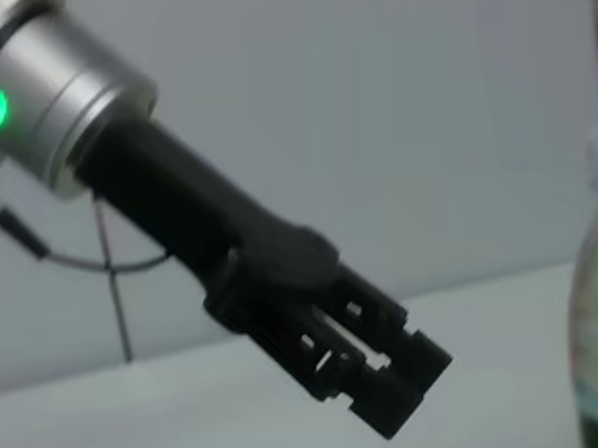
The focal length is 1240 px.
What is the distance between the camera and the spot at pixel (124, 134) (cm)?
46.0 centimetres.
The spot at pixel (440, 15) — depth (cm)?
91.9 centimetres.
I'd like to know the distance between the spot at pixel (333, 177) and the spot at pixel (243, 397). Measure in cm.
21.6 centimetres.
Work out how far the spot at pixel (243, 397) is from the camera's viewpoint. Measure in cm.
76.7 centimetres.
